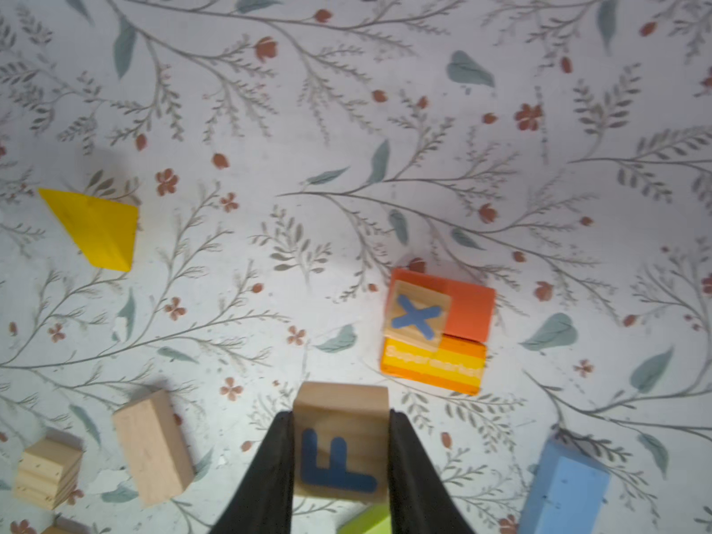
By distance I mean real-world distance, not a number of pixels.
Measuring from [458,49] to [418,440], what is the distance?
20.8cm

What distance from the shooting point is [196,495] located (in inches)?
7.79

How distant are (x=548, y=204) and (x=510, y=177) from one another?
1.07 inches

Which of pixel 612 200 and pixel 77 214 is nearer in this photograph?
pixel 77 214

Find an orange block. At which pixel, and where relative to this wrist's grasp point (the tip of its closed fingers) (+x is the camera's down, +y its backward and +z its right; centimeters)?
[470, 307], offset (-2.7, -8.0, 7.1)

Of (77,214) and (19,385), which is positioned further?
(19,385)

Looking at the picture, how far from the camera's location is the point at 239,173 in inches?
7.59

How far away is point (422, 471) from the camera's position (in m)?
0.070

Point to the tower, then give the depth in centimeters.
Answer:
[437,330], 16.1 centimeters

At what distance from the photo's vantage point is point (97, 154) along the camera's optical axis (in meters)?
0.195

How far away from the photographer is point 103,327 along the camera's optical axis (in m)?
0.197

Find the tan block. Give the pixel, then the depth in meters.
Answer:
(154, 446), 0.183 meters

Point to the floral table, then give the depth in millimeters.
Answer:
[379, 92], 190 millimeters

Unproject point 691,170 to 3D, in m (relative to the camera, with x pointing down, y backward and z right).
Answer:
(-0.054, -0.187, 0.200)

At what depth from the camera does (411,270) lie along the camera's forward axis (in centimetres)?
19.1

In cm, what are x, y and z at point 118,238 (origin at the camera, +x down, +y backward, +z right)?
(-1.7, -18.1, -15.0)

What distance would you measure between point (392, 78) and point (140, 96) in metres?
0.170

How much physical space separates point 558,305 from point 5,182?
14.90 inches

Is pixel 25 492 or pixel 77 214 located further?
pixel 25 492

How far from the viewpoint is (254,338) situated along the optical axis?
19.5cm

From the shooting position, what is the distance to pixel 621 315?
189mm

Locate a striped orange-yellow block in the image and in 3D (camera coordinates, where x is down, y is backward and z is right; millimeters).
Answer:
(433,367), at (54, -177, 44)
